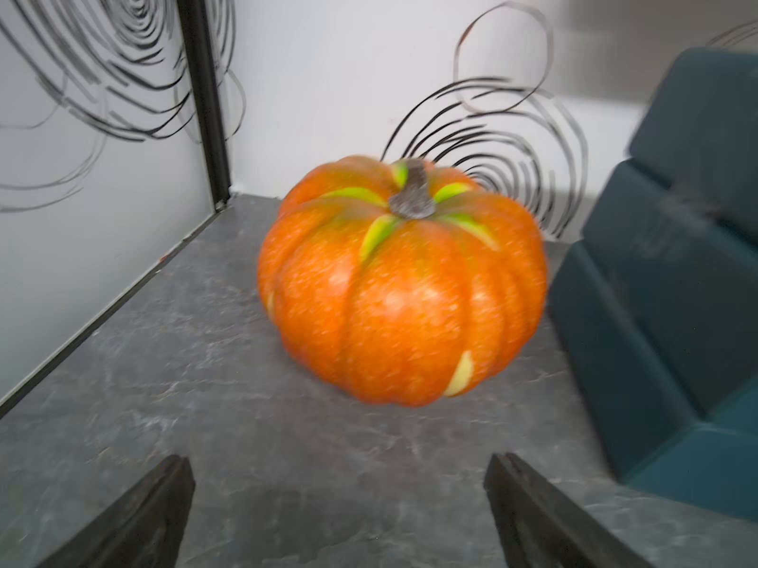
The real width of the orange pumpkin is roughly 18.8 cm.
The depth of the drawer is 18.2 cm.
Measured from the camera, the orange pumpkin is 18.1 cm away.
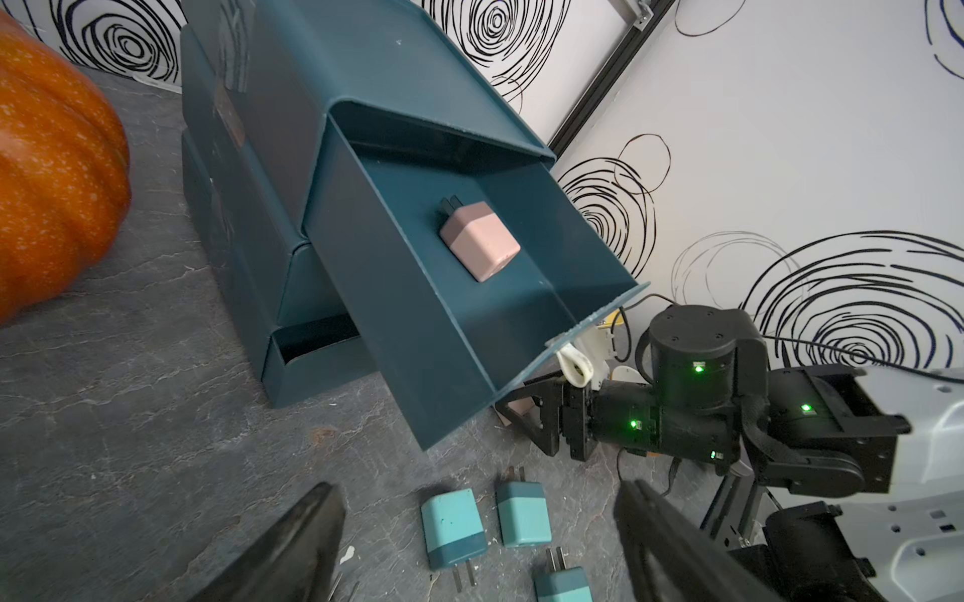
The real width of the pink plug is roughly 4.3 cm.
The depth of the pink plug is 23.1 cm.
